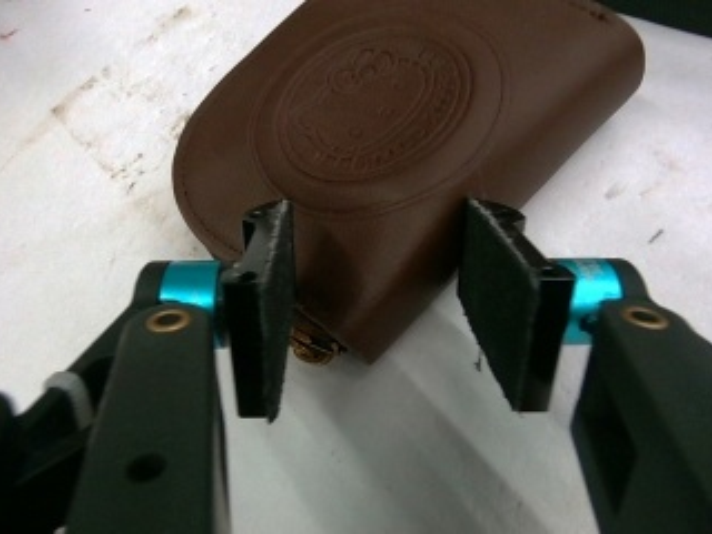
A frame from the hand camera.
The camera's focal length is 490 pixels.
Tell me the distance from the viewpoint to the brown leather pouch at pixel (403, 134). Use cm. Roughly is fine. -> Approx. 10 centimeters
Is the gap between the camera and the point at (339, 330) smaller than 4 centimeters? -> No
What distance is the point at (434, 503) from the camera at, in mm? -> Approx. 97 millimeters
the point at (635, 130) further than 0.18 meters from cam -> No
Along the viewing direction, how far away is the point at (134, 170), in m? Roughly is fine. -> Approx. 0.17 meters
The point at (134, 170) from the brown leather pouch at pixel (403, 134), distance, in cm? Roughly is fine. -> Approx. 11 centimeters
